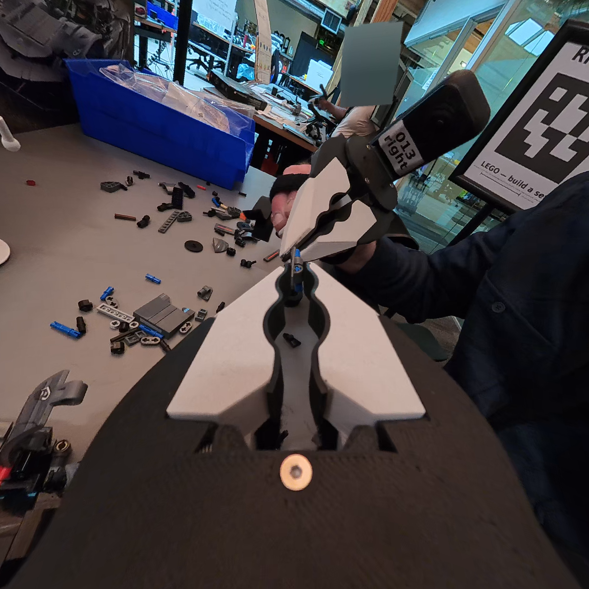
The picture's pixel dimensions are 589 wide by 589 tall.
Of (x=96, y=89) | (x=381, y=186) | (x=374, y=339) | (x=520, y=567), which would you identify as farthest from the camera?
(x=96, y=89)

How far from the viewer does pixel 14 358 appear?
194mm

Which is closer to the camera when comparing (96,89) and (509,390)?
(509,390)

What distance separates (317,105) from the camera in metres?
2.331

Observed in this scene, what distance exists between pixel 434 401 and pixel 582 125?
767 mm

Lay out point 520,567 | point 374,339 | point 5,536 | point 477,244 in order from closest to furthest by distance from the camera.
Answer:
point 520,567 → point 374,339 → point 5,536 → point 477,244

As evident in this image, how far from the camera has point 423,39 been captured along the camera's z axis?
15.403 ft

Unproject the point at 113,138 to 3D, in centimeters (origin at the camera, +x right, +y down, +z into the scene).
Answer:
(-32.2, -27.9, 46.5)

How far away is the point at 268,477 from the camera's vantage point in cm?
4.9

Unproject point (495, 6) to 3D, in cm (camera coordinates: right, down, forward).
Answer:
(240.8, -344.1, 302.3)

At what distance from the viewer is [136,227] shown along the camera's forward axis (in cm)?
34.5

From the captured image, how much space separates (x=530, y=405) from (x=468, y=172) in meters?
0.603

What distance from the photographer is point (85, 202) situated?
13.42 inches

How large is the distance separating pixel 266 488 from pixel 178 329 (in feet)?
0.796

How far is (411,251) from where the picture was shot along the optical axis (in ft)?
1.449

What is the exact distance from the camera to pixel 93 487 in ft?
0.169

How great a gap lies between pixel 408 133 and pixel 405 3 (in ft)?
24.568

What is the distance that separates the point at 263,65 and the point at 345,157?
2.190 metres

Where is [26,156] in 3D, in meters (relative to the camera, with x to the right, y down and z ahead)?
(-0.367, -0.190, 0.359)

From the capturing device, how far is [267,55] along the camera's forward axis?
72.55 inches

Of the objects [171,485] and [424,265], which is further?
[424,265]

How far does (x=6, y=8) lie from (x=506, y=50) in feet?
17.036
